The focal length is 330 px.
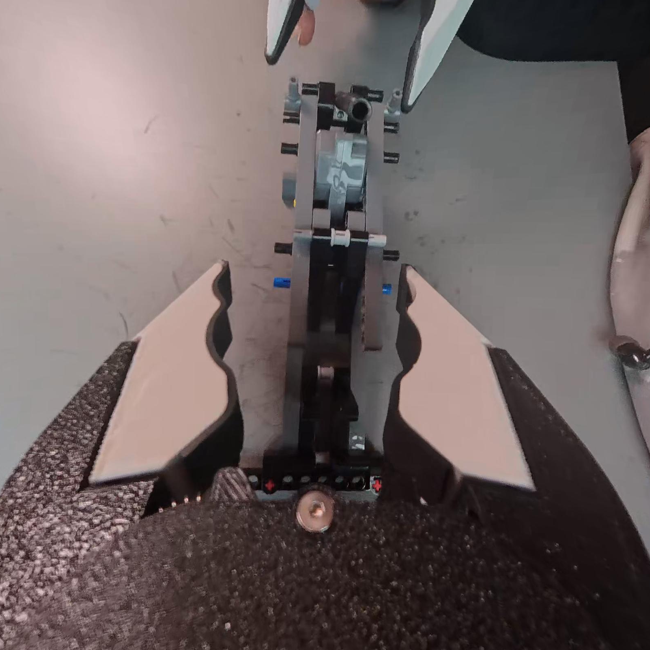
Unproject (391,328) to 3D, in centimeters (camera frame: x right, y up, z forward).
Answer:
(3.7, -0.1, 18.6)

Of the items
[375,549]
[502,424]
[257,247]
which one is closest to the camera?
[375,549]

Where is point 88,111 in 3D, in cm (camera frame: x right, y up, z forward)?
(-14.4, 13.0, 18.6)

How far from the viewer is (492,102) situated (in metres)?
0.223

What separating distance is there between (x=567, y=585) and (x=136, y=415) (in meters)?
0.080

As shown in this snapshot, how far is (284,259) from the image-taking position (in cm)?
18.5

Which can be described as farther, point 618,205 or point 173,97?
point 618,205

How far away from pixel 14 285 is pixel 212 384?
0.535 ft

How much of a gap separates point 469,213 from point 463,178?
0.025 m

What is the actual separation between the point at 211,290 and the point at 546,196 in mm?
224

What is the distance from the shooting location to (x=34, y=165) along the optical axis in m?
0.177

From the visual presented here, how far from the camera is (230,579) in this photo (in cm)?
4.7

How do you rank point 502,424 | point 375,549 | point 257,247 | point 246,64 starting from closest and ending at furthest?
point 375,549
point 502,424
point 257,247
point 246,64

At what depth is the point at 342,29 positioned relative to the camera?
22.0 cm

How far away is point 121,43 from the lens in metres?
0.197

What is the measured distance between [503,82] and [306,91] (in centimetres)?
17.5

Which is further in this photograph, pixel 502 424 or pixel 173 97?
pixel 173 97

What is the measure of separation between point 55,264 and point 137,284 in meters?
0.044

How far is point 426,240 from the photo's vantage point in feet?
0.651

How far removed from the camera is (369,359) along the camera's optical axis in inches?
7.13

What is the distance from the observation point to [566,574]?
52 millimetres

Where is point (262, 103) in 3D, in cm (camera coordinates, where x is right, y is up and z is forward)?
(-4.1, 14.5, 20.2)

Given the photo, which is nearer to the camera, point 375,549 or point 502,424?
point 375,549
